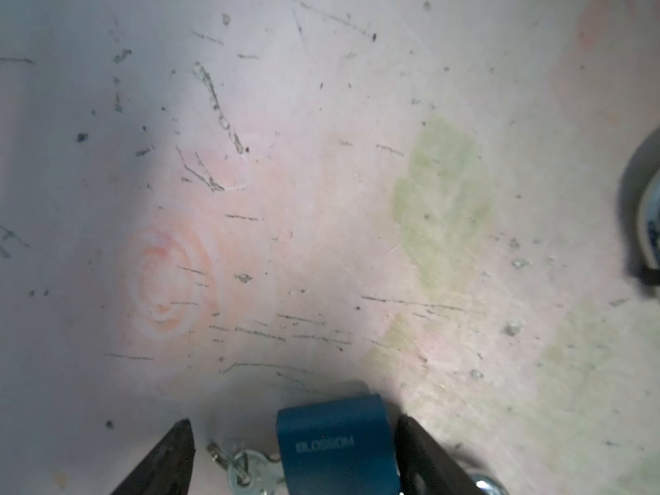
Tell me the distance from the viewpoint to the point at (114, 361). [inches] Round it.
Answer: 3 inches
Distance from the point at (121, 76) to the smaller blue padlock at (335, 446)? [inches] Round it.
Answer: 5 inches
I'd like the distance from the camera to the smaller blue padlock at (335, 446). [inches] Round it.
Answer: 3 inches
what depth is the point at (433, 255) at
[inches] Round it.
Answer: 4 inches
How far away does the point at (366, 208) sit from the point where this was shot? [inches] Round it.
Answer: 4 inches
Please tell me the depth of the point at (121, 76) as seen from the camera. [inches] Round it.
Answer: 3 inches
